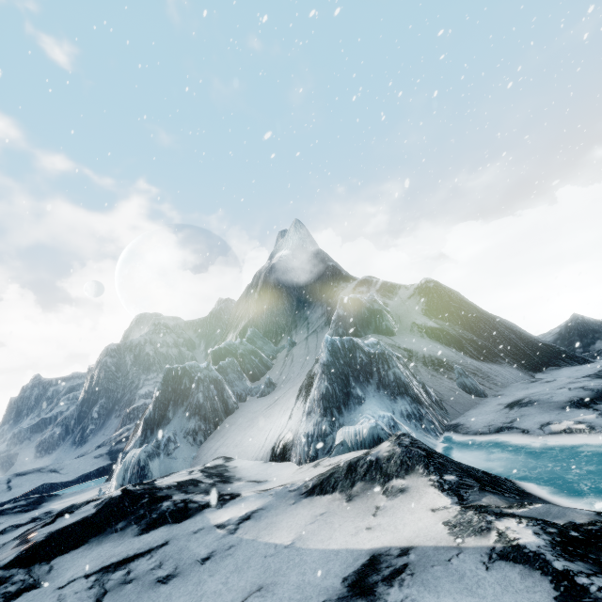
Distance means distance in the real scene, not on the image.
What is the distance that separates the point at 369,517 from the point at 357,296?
22450 millimetres

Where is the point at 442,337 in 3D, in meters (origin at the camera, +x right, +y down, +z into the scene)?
(10.86, 2.78, 23.09)

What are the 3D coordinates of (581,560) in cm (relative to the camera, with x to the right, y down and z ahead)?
(308, 284, 330)

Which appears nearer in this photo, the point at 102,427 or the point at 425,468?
the point at 425,468

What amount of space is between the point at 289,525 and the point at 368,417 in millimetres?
7107

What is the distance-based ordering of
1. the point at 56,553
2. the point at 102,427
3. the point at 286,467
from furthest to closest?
the point at 102,427 → the point at 286,467 → the point at 56,553

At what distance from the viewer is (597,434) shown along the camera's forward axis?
8.86 metres

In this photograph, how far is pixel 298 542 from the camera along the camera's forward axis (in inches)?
244

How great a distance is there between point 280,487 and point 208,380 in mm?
16646

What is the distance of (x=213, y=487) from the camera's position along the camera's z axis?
11289mm

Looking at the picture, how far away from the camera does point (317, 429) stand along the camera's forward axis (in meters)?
14.2

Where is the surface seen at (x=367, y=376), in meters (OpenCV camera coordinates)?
(3.70, 4.23, 16.81)

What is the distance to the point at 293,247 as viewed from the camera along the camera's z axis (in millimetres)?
53344

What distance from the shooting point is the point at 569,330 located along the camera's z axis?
3253 cm

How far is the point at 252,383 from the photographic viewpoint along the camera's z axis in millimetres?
29281

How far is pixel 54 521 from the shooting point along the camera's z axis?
31.1 ft

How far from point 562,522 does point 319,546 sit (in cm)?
401

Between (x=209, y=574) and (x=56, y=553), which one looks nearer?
(x=209, y=574)

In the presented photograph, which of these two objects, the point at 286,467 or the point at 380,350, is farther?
the point at 380,350

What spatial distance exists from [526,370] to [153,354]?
212ft

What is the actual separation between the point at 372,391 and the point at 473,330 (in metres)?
13.2

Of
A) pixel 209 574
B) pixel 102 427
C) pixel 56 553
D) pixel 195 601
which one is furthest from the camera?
pixel 102 427

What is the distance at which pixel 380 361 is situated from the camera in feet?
56.5
